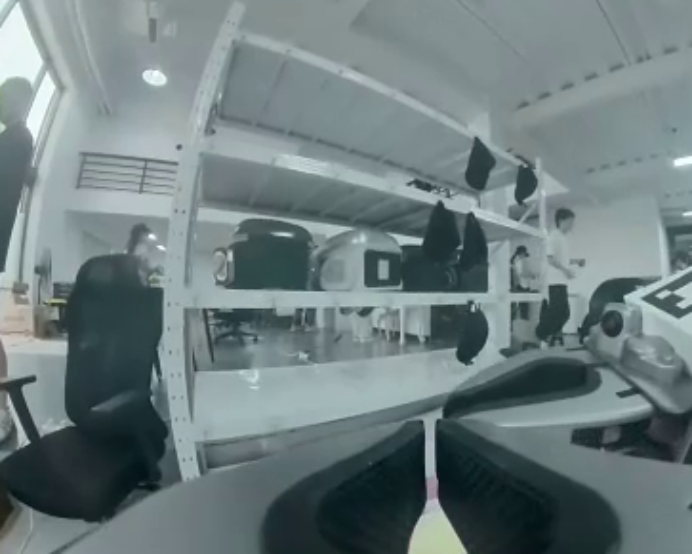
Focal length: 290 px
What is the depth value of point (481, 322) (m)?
1.17 m

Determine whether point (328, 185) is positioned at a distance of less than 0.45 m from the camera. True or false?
false

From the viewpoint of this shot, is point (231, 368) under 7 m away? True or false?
true

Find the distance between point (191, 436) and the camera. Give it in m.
0.71 m

